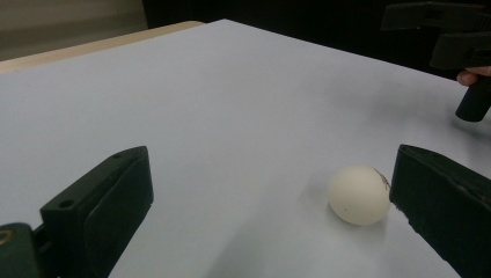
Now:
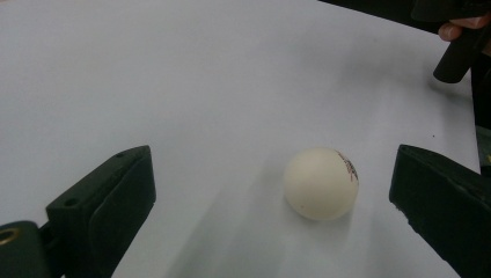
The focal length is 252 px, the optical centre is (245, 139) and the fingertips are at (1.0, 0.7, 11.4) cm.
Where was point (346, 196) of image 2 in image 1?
[382, 201]
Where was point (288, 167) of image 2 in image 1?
[331, 180]
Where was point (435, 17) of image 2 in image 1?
[449, 66]
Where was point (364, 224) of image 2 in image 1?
[398, 232]
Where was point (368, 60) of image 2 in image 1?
[394, 102]
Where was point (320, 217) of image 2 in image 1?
[360, 219]
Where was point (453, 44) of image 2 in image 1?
[471, 88]
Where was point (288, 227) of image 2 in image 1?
[332, 231]
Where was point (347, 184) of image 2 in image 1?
[383, 192]
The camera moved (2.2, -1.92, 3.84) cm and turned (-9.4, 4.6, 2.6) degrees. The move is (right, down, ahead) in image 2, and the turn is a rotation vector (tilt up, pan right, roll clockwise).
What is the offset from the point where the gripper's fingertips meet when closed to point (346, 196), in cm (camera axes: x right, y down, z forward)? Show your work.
Same point in image 1: (382, 201)
Lens distortion: small
Without the rotation = (382, 201) rotated by (9.4, -4.6, -2.6) degrees = (356, 152)
Shift in y = 152 - 196 = -44 px
Pixels from centre = 152 - 139 = 13 px
Depth = (focal length * move down - pixels from centre * move ahead) / shift = (252 * (-1.92) - 13 * 3.84) / (-44) = (-483.84 - 49.92) / (-44) = -533.76 / (-44) = 12.1 cm
Right of the camera = (x - centre x) * depth / focal length = (346 - 245) * 12.1 / 252 = 4.8 cm
Down from the camera = (y - centre y) * depth / focal length = (196 - 139) * 12.1 / 252 = 2.7 cm
From the fingertips = (right, down, depth) - fingertips = (4.8, 2.7, 12.1) - (1.0, 0.7, 11.4) = (3.8, 2.0, 0.7) cm
Between the fingers? no
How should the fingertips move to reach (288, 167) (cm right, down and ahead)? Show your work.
Same point in image 1: (331, 180)
Lens distortion: small
Without the rotation = (331, 180) rotated by (9.4, -4.6, -2.6) degrees = (309, 134)
Shift in y = 134 - 167 = -33 px
Pixels from centre = 134 - 139 = -5 px
Depth = (focal length * move down - pixels from centre * move ahead) / shift = (252 * (-1.92) - (-5) * 3.84) / (-33) = (-483.84 - (-19.2)) / (-33) = -464.64 / (-33) = 14.1 cm
Right of the camera = (x - centre x) * depth / focal length = (288 - 245) * 14.1 / 252 = 2.4 cm
Down from the camera = (y - centre y) * depth / focal length = (167 - 139) * 14.1 / 252 = 1.6 cm
From the fingertips = (right, down, depth) - fingertips = (2.4, 1.6, 14.1) - (1.0, 0.7, 11.4) = (1.4, 0.9, 2.7) cm
Between the fingers? no
